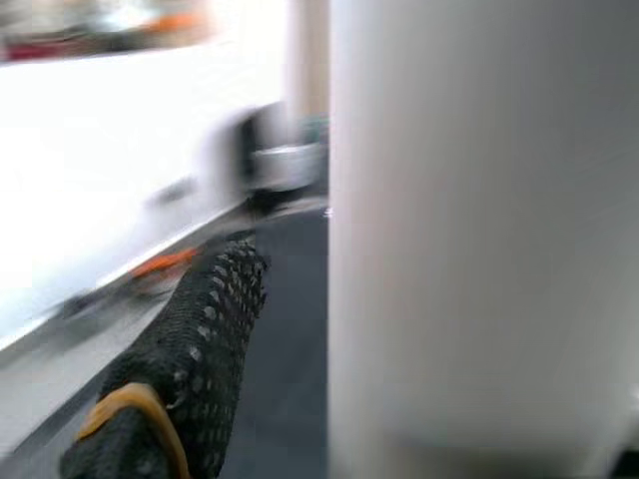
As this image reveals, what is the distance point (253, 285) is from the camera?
0.269 feet

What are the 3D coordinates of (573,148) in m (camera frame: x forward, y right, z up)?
(0.049, 0.030, 0.010)

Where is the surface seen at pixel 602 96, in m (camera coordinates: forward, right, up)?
(0.046, 0.032, 0.016)

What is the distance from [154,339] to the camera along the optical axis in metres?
0.06

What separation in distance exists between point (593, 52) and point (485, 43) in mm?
11

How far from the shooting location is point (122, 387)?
0.06 metres

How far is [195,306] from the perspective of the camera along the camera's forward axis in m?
0.07

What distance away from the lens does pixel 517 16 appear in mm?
45

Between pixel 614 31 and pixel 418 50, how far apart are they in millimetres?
21

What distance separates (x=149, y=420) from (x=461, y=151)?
0.197 ft

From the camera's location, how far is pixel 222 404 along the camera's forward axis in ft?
0.21

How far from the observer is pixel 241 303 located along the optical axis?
0.247 feet

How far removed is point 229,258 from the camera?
0.08m

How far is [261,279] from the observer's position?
0.09 m

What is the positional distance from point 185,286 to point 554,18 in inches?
2.59

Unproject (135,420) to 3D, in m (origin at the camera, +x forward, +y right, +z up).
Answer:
(0.060, -0.028, -0.028)
